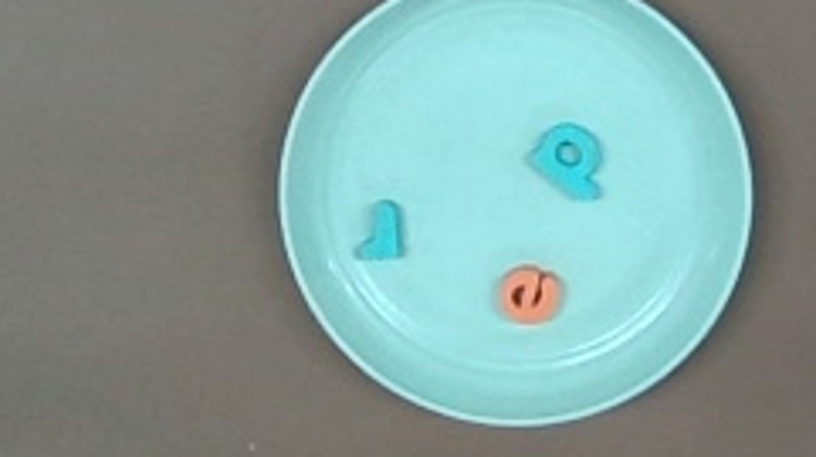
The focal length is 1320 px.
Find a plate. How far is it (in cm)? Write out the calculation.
Position in the image: (516, 170)
Opposite edges: (282, 196), (749, 196)
Size in the image = 749 - 282 = 467 px
Real size ≈ 19.7 cm
Distance = focal length × real size / size in the image = 1320 × 19.7 / 467 = 55.7 cm
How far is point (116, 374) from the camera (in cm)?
59.4
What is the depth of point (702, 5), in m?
0.560
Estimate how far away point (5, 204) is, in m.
0.583
